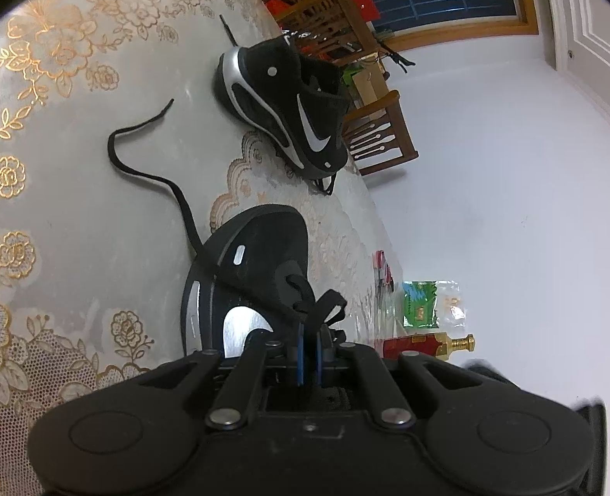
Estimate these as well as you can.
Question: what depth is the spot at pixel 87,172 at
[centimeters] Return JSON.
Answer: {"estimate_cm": 14.7}

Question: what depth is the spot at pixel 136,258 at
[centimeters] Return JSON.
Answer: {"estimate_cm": 17.6}

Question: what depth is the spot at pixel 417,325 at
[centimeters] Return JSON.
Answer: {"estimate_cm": 100.6}

